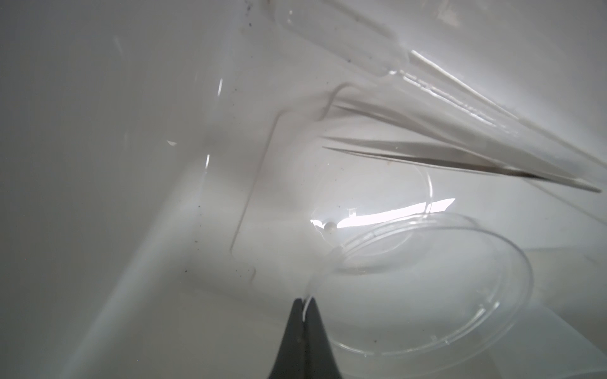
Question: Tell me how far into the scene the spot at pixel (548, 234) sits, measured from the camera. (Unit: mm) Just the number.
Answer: 124

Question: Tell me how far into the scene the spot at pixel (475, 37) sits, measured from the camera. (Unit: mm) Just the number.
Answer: 86

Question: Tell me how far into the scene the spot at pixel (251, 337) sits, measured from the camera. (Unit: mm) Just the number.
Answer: 153

